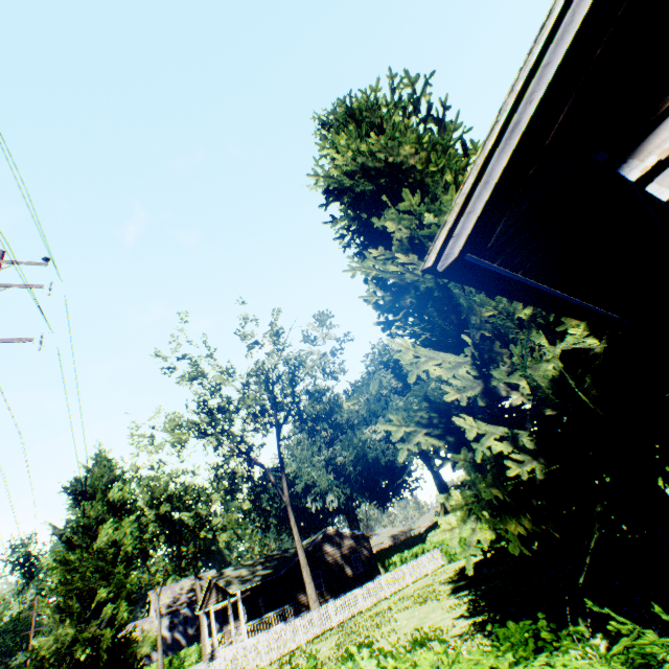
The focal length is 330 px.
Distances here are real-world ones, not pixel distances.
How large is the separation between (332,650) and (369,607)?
31.2 ft

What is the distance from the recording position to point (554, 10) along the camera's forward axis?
219cm

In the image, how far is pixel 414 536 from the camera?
230 feet

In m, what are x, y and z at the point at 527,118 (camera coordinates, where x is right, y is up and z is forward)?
(1.36, 1.52, 2.36)

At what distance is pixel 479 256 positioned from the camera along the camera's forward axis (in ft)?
10.1

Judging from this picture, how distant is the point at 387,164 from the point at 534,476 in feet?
32.7

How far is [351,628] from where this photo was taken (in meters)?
19.0

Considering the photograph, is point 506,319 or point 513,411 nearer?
point 506,319

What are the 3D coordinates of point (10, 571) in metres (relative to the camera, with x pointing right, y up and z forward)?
(-74.90, -54.81, 77.44)

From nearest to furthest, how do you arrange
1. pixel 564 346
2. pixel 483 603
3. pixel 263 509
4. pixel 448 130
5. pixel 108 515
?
1. pixel 564 346
2. pixel 448 130
3. pixel 483 603
4. pixel 108 515
5. pixel 263 509

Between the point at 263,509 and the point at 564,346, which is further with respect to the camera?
the point at 263,509

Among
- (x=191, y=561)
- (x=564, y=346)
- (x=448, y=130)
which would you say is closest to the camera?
(x=564, y=346)

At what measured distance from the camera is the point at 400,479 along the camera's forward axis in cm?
4391

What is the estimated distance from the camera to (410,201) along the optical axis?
9.24m

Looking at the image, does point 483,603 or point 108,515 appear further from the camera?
point 108,515

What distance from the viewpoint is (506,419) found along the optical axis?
8531mm

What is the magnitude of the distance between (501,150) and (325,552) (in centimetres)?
3931

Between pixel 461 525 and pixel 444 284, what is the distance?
5.61m

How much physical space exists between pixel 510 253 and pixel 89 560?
2910 centimetres

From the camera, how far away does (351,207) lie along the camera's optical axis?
12.2m

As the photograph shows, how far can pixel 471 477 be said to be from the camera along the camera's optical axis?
21.0 ft

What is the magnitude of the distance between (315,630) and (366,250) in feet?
77.3

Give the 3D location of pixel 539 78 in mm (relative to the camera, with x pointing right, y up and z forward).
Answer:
(1421, 1768, 2314)
